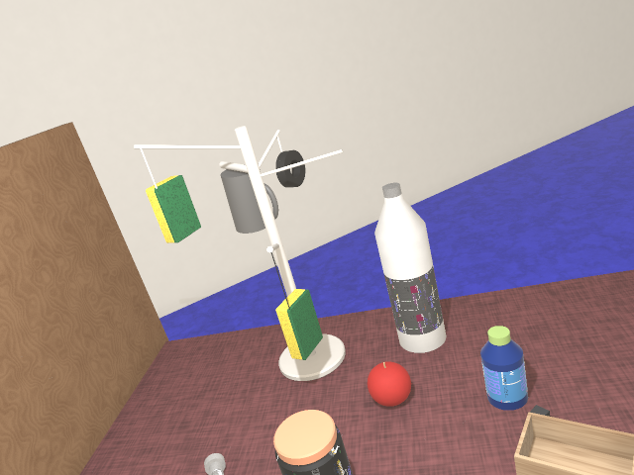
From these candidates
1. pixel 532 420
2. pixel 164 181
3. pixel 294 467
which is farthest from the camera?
pixel 164 181

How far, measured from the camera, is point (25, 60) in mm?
2340

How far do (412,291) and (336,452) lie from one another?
1.084 feet

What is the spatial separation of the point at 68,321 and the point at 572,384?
0.841 meters

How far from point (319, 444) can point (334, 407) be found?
0.236 meters

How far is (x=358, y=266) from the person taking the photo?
9.470ft

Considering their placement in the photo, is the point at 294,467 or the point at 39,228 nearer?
the point at 294,467

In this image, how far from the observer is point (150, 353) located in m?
1.114

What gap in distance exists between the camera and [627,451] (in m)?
0.615

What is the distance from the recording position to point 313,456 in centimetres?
60.0

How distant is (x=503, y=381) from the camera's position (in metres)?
0.720

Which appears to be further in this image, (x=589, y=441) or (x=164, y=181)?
(x=164, y=181)

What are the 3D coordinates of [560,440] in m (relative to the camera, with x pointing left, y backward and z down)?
(-0.323, -0.663, 0.270)

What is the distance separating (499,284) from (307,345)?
176.2 centimetres

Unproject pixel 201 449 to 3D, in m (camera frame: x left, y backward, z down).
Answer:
(0.191, -0.827, 0.352)

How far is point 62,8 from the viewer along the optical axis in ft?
7.729

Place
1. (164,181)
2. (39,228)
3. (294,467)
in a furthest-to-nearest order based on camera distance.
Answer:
(39,228) → (164,181) → (294,467)

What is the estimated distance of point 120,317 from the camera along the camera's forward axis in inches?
40.70

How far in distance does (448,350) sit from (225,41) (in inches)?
92.10

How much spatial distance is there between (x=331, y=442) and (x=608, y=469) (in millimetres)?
342

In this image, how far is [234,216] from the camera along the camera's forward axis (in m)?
0.890

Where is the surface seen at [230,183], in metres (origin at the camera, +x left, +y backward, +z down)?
(0.148, -0.854, -0.092)
